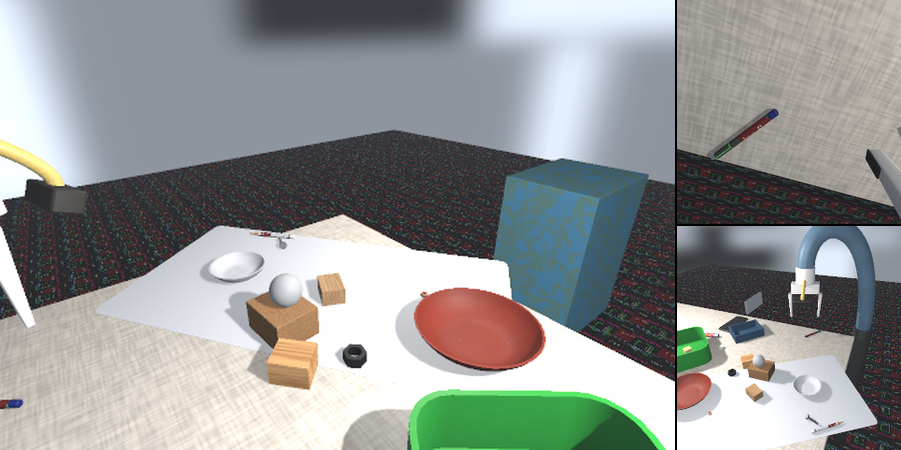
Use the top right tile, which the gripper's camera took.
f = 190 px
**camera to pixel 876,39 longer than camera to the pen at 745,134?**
No.

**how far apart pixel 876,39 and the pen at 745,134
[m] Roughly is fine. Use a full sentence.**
The real-world distance between pixel 876,39 and the pen at 745,134 is approximately 0.17 meters.

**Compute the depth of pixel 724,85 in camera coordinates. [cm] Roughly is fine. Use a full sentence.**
Measured from the camera, pixel 724,85 is 21 centimeters away.

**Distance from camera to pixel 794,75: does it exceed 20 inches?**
No.

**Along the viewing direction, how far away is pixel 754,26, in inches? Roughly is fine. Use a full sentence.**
Along the camera's viewing axis, pixel 754,26 is 7 inches out.

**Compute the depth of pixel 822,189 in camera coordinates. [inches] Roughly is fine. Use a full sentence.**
The z-distance from the camera to pixel 822,189 is 58 inches.

